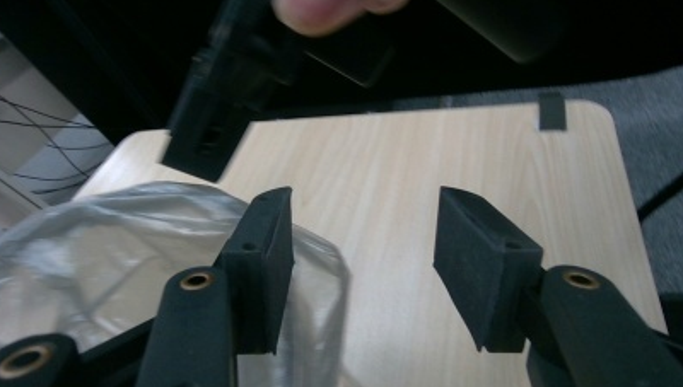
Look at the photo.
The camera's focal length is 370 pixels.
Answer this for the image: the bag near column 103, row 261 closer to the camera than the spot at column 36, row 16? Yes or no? yes
